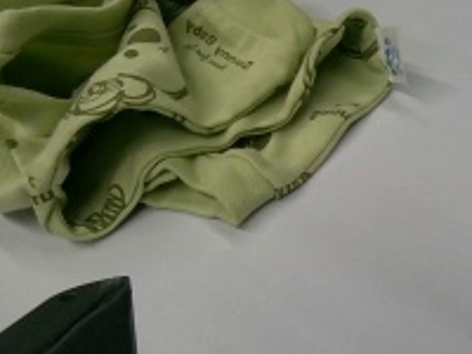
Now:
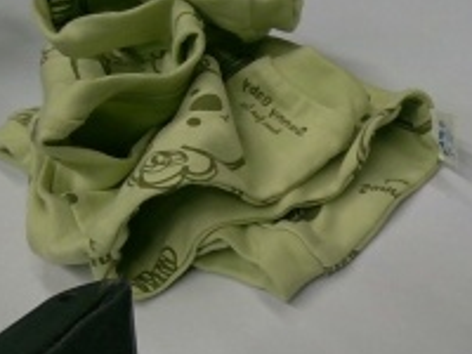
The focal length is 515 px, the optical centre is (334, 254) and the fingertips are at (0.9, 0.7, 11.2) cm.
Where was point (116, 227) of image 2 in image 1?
[54, 159]
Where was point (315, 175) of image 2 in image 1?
[262, 105]
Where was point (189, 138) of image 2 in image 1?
[126, 67]
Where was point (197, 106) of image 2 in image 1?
[134, 40]
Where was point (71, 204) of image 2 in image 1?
[11, 148]
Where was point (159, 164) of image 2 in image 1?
[95, 93]
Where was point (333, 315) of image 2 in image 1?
[287, 234]
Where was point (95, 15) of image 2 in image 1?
out of view
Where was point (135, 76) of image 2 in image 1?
[66, 8]
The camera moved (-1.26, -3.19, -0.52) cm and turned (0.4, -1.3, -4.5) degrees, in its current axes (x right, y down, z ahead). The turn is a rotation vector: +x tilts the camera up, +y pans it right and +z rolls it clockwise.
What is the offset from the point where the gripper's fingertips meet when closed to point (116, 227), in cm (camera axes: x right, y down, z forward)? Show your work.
Same point in image 1: (54, 159)
Lens distortion: small
Without the rotation = (54, 159) rotated by (-0.4, 1.3, 4.5) degrees = (77, 143)
Shift in y = 143 - 227 = -84 px
Pixels from centre = 143 - 254 = -111 px
Depth = (focal length × move down - pixels from centre × move ahead) / shift = (515 × (-3.19) - (-111) × (-0.52)) / (-84) = (-1642.85 - 57.72) / (-84) = -1700.57 / (-84) = 20.2 cm
Right of the camera = (x - centre x) × depth / focal length = (116 - 334) × 20.2 / 515 = -8.6 cm
Down from the camera = (y - centre y) × depth / focal length = (227 - 254) × 20.2 / 515 = -1.1 cm
Offset = (right, down, depth) - fingertips = (-8.6, -1.1, 20.2) - (0.9, 0.7, 11.2) = (-9.5, -1.8, 9.0) cm
Between the fingers? no
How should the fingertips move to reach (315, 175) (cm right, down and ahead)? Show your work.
Same point in image 1: (262, 105)
Lens distortion: small
Without the rotation = (262, 105) rotated by (-0.4, 1.3, 4.5) degrees = (286, 105)
Shift in y = 105 - 175 = -70 px
Pixels from centre = 105 - 254 = -149 px
Depth = (focal length × move down - pixels from centre × move ahead) / shift = (515 × (-3.19) - (-149) × (-0.52)) / (-70) = (-1642.85 - 77.48) / (-70) = -1720.33 / (-70) = 24.6 cm
Right of the camera = (x - centre x) × depth / focal length = (315 - 334) × 24.6 / 515 = -0.9 cm
Down from the camera = (y - centre y) × depth / focal length = (175 - 254) × 24.6 / 515 = -3.8 cm
Offset = (right, down, depth) - fingertips = (-0.9, -3.8, 24.6) - (0.9, 0.7, 11.2) = (-1.8, -4.5, 13.4) cm
Between the fingers? no
